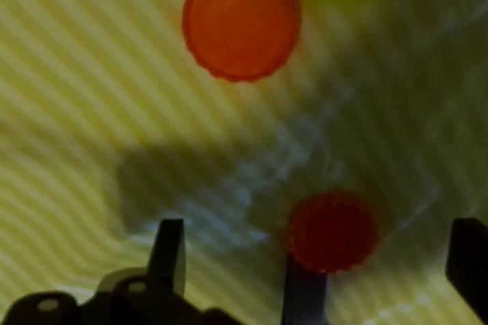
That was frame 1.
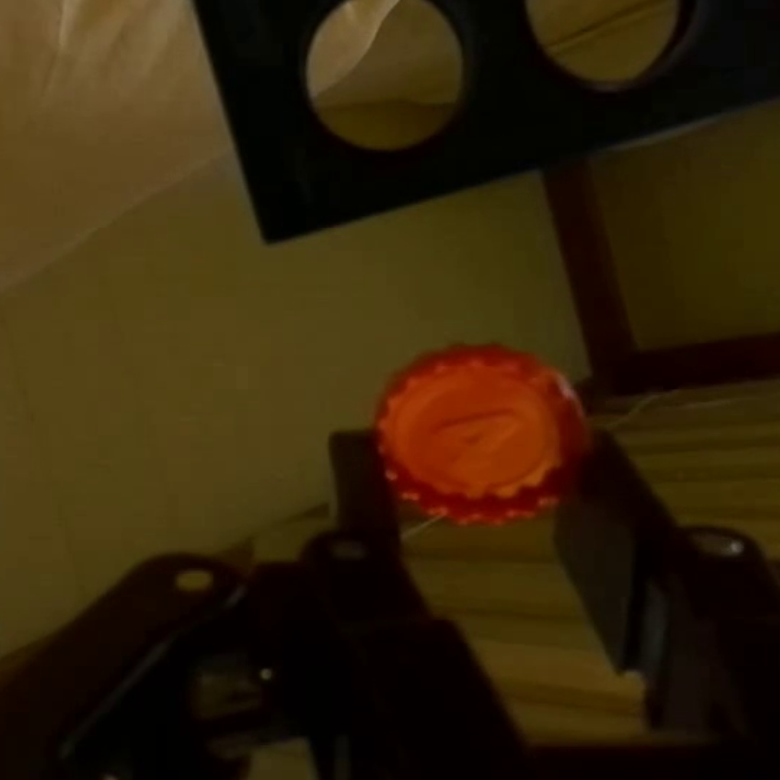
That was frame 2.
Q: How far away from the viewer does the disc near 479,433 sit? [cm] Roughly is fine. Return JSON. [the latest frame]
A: {"result_cm": 16}
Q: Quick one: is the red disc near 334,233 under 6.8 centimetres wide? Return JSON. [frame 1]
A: {"result": true}
